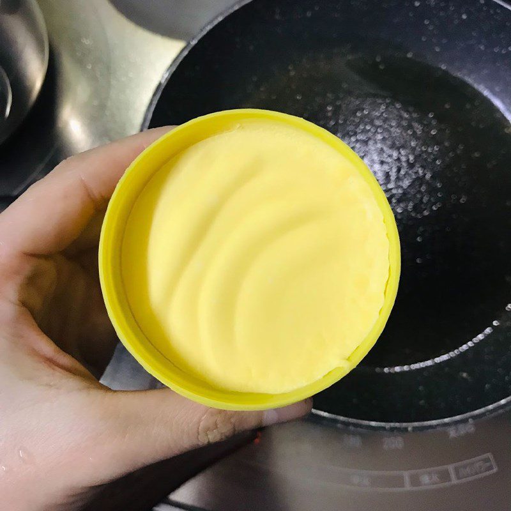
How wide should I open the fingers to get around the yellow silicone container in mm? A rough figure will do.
About 79 millimeters, judging by the image.
